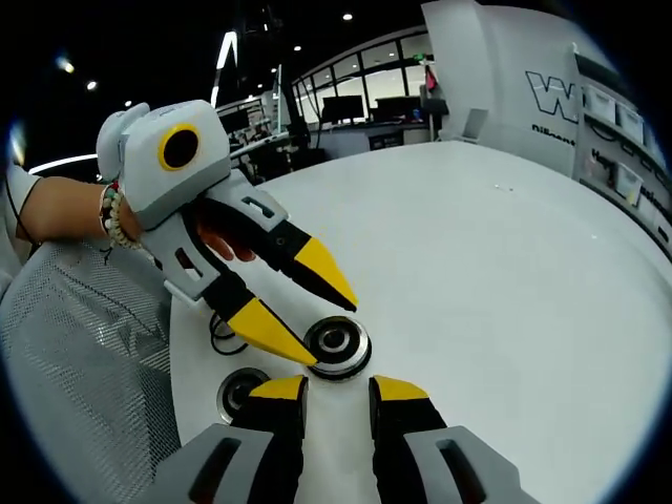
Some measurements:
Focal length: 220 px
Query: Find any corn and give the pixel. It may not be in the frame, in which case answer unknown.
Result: unknown
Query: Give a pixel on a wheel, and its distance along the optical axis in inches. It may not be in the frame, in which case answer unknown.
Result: (336, 347), 5.1 inches
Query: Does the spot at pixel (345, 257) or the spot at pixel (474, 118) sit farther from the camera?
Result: The spot at pixel (474, 118), by depth.
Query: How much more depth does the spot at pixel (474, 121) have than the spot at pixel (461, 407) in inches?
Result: My estimate is 48.2 inches.
